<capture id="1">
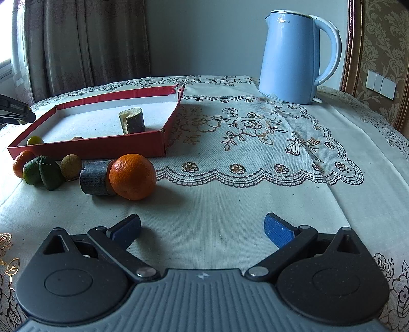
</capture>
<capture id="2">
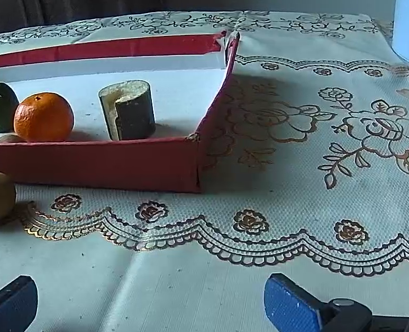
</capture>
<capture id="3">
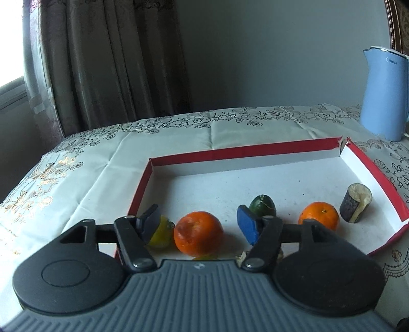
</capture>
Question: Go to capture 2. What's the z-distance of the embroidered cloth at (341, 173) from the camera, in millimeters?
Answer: 232 mm

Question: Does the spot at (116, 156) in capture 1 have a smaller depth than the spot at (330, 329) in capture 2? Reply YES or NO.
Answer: NO

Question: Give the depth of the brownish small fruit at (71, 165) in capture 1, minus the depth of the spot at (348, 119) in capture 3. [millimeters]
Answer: -207 mm

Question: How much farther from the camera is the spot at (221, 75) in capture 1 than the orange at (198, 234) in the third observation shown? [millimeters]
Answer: 895 mm

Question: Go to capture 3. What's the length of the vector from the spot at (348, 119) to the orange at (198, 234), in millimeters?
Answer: 508 mm

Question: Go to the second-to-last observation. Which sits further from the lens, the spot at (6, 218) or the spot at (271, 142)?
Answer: The spot at (271, 142)

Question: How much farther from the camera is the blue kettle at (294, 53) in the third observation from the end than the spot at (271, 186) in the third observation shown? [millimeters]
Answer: 103 mm

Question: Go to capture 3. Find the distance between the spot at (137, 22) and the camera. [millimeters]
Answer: 796 mm

